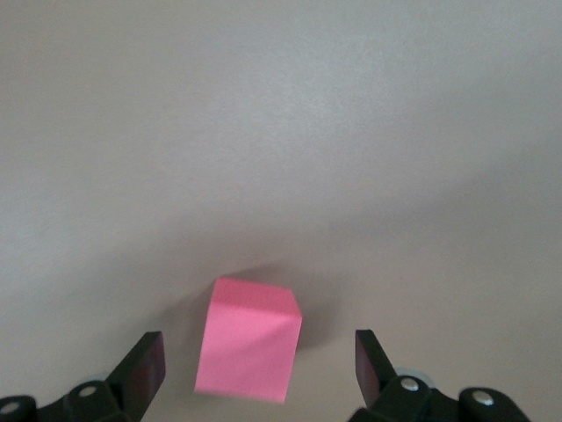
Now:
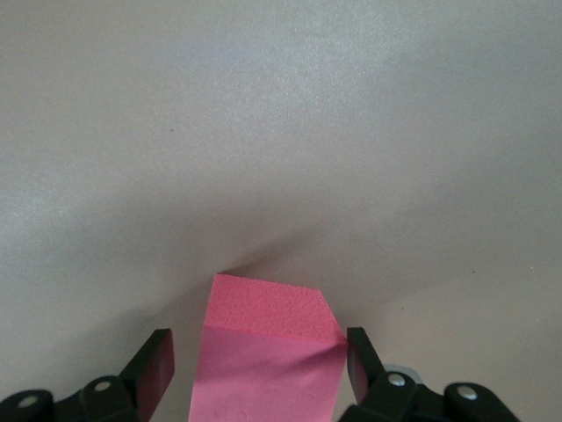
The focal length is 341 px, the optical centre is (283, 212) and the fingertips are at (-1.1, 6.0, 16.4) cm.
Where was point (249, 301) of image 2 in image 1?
[239, 293]
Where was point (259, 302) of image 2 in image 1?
[246, 294]
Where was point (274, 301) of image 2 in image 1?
[256, 294]
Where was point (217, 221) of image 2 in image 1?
[222, 241]
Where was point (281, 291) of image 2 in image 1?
[263, 288]
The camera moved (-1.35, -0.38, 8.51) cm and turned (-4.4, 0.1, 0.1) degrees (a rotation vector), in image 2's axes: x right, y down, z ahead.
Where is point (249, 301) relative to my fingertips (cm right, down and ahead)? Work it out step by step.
In image 1: (239, 293)
Lens distortion: small
With the camera's turn undone = (239, 293) rotated by (4.4, -0.1, -0.1) degrees = (239, 266)
Shift in y = 266 − 301 = -35 px
Pixels from centre = 266 − 212 = 54 px
Depth = (focal length × move down − pixels from centre × move ahead) ÷ shift = (341 × (-0.38) − 54 × 8.51) ÷ (-35) = (-129.58 − 459.54) ÷ (-35) = -589.12 ÷ (-35) = 16.8 cm
Right of the camera = (x − centre x) × depth ÷ focal length = (249 − 283) × 16.8 ÷ 341 = -1.7 cm
Down from the camera = (y − centre y) × depth ÷ focal length = (301 − 212) × 16.8 ÷ 341 = 4.4 cm
Offset = (right, down, depth) − fingertips = (-1.7, 4.4, 16.8) − (-1.1, 6.0, 16.4) = (-0.6, -1.6, 0.4) cm
Between the fingers? maybe
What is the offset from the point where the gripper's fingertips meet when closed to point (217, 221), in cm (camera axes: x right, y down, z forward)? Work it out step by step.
In image 1: (222, 241)
Lens distortion: small
With the camera's turn undone = (222, 241) rotated by (4.4, -0.1, -0.1) degrees = (222, 215)
Shift in y = 215 − 221 = -6 px, too small to triangulate
Depth ≈ 18.0 cm
Right of the camera = (x − centre x) × depth ÷ focal length = (217 − 283) × 18.0 ÷ 341 = -3.5 cm
Down from the camera = (y − centre y) × depth ÷ focal length = (221 − 212) × 18.0 ÷ 341 = 0.5 cm
Offset = (right, down, depth) − fingertips = (-3.5, 0.5, 18.0) − (-1.1, 6.0, 16.4) = (-2.4, -5.5, 1.6) cm
Between the fingers? no
